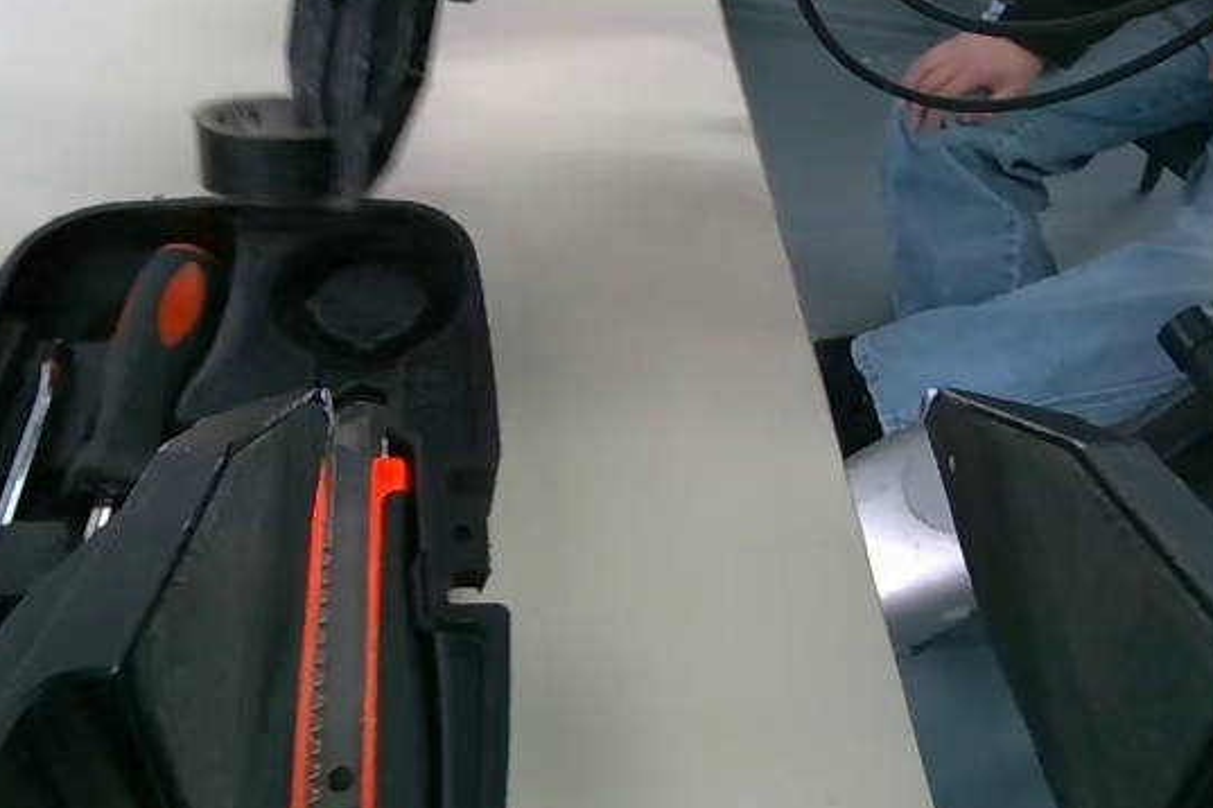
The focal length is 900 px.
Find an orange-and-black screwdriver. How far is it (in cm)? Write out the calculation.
Pixel: (175, 303)
Opposite edges: (105, 378), (175, 404)
Apparent size = √((175 - 105)² + (404 - 378)²) = 75 px
Physical size ≈ 2.0 cm
Depth = focal length · physical size / apparent size = 900 · 2.0 / 75 = 24.0 cm
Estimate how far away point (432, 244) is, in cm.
27.5
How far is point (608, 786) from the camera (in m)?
0.198
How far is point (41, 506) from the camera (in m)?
0.217
